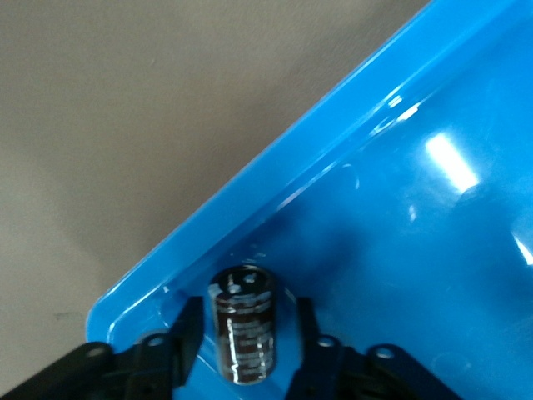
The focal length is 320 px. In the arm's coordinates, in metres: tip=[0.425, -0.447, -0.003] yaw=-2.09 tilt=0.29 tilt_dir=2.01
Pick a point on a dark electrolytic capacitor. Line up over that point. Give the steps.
Dark electrolytic capacitor: at (243, 329)
Spot straight below the gripper: (248, 325)
Offset right in the picture ≈ 0.005 m
Offset up in the picture ≈ 0.020 m
Picture right, in the arm's axes = (cos(yaw), sin(yaw)) = (cos(-2.09), sin(-2.09)) = (-0.496, -0.868)
Picture up, in the arm's axes = (-sin(yaw), cos(yaw)) = (0.868, -0.496)
Move = offset right × picture right + offset up × picture up = 0.005 × (-0.496, -0.868) + 0.020 × (0.868, -0.496) = (0.015, -0.014) m
New position = tip + move = (0.425, -0.447) + (0.015, -0.014) = (0.440, -0.461) m
Distance to move = √(0.015² + (-0.014)²) = 0.021 m
Lined up before moving (within 0.02 m)? 0.021 ≥ 0.02, so no
